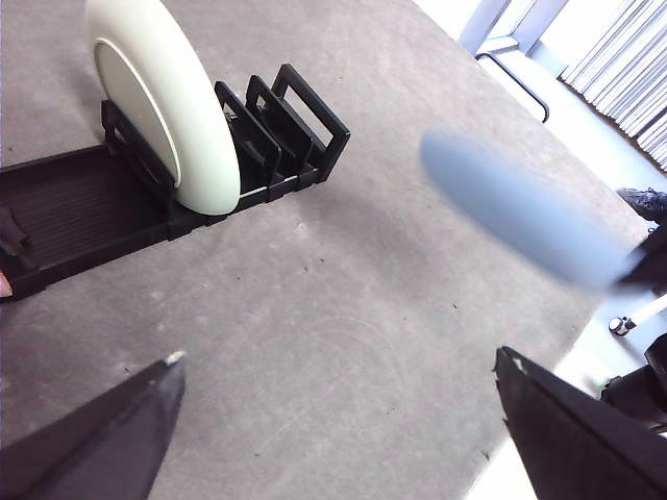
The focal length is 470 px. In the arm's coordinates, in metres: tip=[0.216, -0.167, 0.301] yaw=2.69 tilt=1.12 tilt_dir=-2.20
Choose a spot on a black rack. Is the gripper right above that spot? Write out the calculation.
Black rack: pixel (79, 208)
Going straight down, the gripper lands: below the image
Error right in the image: about -0.158 m
Error up in the image: about 0.251 m
Image right, in the arm's axes = (cos(yaw), sin(yaw)) = (cos(2.69), sin(2.69)) = (-0.900, 0.436)
Image up, in the arm's axes = (-sin(yaw), cos(yaw)) = (-0.436, -0.900)
Move = error right * image right + error up * image up = -0.158 * (-0.900, 0.436) + 0.251 * (-0.436, -0.900) = (0.033, -0.295) m
New position = tip + move = (0.216, -0.167) + (0.033, -0.295) = (0.249, -0.462) m
Length of the move = sqrt(0.033^2 + (-0.295)^2) = 0.297 m
Lined up (within 0.02 m)? 0.297 >= 0.02, so no
